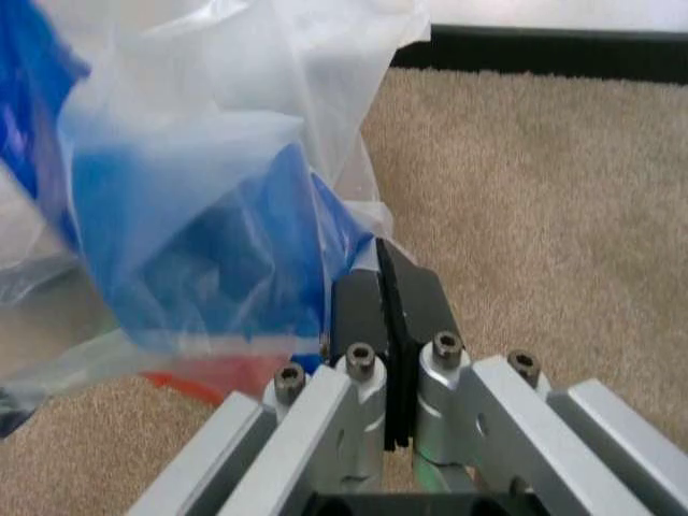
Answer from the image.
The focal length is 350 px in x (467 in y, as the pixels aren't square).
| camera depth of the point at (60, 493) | 32 centimeters. |
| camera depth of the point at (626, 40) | 43 centimeters. |
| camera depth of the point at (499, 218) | 40 centimeters. |
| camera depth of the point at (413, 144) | 45 centimeters. |
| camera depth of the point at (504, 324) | 35 centimeters. |
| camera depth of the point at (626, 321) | 34 centimeters. |
